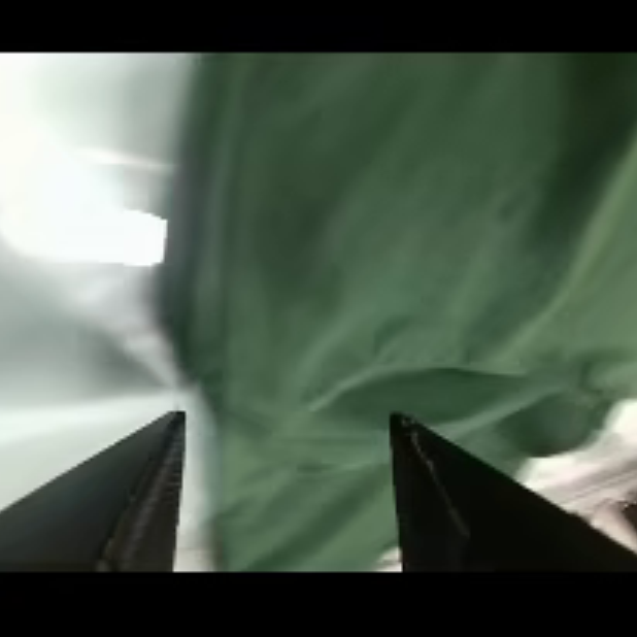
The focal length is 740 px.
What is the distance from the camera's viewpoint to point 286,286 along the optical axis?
17.8cm

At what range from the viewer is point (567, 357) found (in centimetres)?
32.9

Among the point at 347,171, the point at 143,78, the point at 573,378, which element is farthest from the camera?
the point at 573,378

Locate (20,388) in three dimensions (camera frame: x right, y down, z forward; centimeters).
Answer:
(-6.2, 1.4, 15.2)

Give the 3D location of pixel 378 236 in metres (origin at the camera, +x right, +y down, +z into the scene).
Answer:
(0.015, -0.020, 0.186)

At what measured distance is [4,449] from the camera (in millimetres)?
163

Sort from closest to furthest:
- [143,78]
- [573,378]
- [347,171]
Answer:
[143,78]
[347,171]
[573,378]

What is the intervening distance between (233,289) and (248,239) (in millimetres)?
14

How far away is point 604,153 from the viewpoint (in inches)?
8.64

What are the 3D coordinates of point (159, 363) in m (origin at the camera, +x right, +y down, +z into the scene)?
(-0.037, 0.010, 0.172)

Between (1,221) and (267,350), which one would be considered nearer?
(1,221)

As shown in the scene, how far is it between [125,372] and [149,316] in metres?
0.02

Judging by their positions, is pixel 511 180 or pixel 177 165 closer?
pixel 177 165

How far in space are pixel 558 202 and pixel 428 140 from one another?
7.3cm

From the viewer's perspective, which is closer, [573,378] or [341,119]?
[341,119]

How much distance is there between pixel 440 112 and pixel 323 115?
3.3cm

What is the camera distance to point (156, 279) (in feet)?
0.50

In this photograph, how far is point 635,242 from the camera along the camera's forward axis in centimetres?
28.0

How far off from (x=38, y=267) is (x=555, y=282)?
189 millimetres

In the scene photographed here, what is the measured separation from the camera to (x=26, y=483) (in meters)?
0.18

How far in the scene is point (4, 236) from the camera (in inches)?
4.90

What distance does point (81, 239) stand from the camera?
0.13m

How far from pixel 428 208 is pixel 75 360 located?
0.305ft
